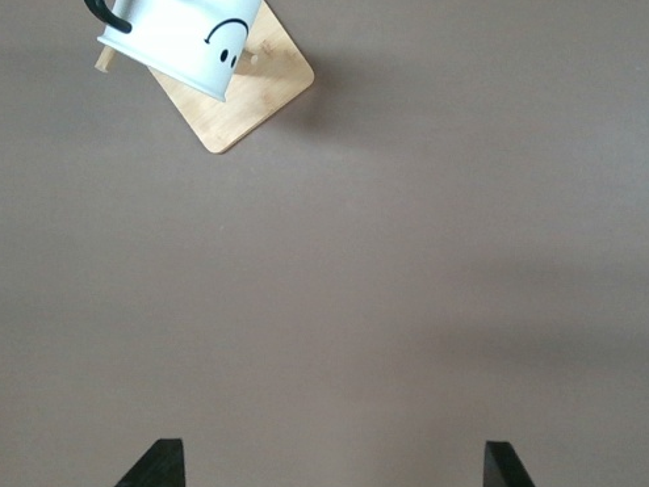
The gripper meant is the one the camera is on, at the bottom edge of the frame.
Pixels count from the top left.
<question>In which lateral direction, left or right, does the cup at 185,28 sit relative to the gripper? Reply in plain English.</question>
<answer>Compared with the jaws, the cup at 185,28 is off to the left.</answer>
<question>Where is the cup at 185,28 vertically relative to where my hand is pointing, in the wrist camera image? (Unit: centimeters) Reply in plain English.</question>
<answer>Measured in the wrist cam image, the cup at 185,28's vertical distance from the end effector's aim line is 21.3 centimeters up.</answer>
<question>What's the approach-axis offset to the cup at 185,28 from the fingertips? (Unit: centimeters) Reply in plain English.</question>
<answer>Measured along the approach axis, the fingertips are short of the cup at 185,28 by 19.4 centimeters.</answer>
